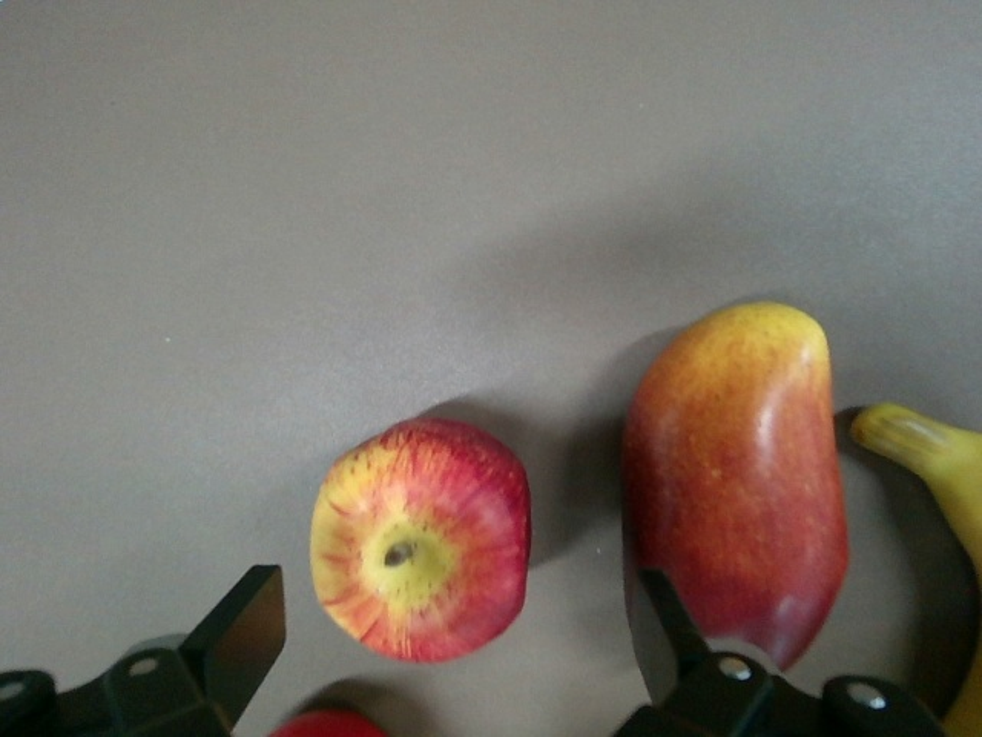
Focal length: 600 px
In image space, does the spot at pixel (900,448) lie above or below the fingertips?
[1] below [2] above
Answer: [2] above
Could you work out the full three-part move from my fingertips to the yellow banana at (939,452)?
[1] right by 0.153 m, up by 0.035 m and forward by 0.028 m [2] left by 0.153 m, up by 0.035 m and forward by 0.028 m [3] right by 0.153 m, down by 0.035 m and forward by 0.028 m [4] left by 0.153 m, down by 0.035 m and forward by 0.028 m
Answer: [1] right by 0.153 m, up by 0.035 m and forward by 0.028 m
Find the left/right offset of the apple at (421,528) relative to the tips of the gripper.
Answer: Left by 0.011 m.
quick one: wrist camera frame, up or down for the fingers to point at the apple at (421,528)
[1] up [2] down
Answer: [1] up
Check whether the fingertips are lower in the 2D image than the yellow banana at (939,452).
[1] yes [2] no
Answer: [1] yes
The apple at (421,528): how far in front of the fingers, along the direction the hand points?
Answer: 0.005 m.
